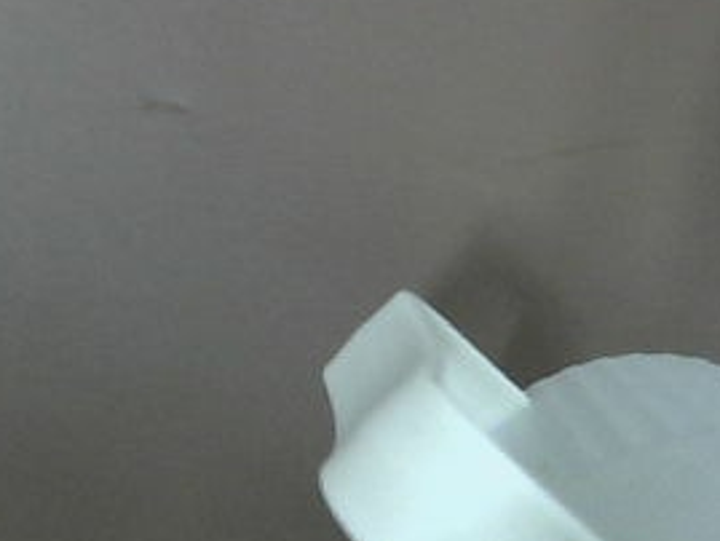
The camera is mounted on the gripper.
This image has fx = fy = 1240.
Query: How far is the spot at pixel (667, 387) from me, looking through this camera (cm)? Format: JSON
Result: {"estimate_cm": 20.0}
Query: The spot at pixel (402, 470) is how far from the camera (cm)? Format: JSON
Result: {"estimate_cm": 13.4}
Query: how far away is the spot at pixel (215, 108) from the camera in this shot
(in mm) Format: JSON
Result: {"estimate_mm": 240}
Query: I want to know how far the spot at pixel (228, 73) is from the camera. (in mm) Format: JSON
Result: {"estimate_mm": 240}
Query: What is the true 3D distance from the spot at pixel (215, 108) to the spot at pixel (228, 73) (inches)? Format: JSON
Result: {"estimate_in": 0.3}
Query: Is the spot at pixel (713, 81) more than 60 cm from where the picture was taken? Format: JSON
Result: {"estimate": false}
